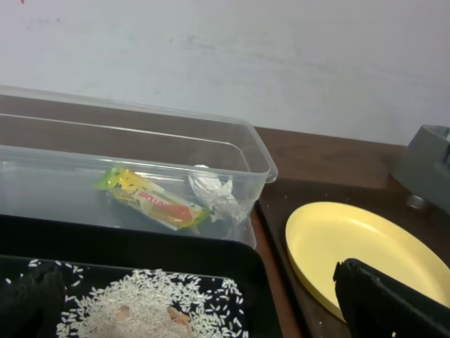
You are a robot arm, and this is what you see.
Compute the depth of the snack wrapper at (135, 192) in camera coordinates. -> 27.0 centimetres.
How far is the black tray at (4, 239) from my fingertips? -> 23.8 centimetres.
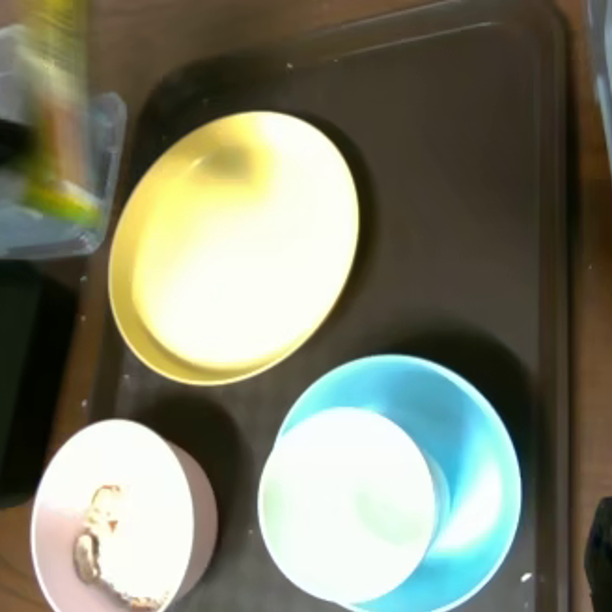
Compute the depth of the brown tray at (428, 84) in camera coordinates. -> 37.2 centimetres.
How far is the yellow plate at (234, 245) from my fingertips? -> 32.7 centimetres.
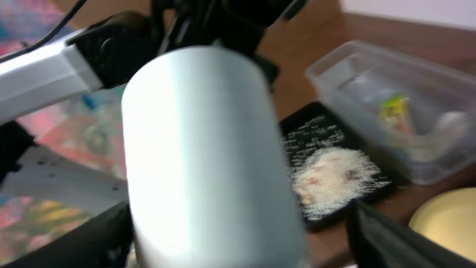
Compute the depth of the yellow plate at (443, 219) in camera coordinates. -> 32.3 centimetres.
